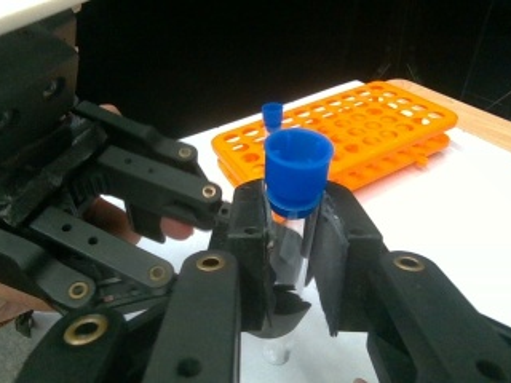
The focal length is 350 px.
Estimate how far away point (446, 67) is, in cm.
137.2
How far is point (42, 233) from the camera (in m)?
0.113
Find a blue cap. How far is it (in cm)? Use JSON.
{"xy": [299, 149], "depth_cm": 7.4}
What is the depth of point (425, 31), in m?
1.353
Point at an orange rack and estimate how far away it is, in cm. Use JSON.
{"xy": [384, 125], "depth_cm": 36.3}
